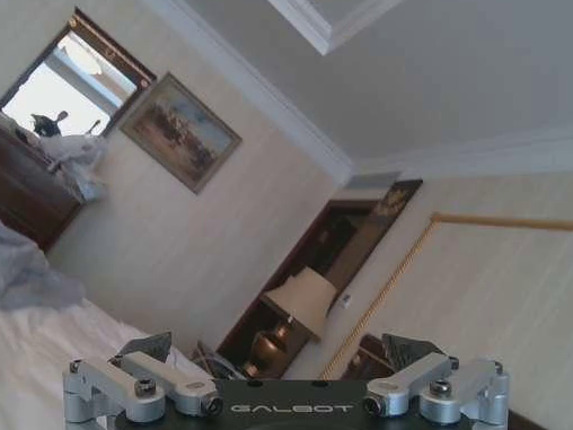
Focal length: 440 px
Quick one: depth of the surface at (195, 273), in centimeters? It's 367.0 cm away.
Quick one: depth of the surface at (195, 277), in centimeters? It's 367.0 cm away.
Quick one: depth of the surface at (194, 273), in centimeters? It's 366.6 cm away.
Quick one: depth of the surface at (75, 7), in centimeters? It's 323.9 cm away.
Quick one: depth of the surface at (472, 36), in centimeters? It's 209.6 cm away.
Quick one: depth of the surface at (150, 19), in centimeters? It's 348.4 cm away.
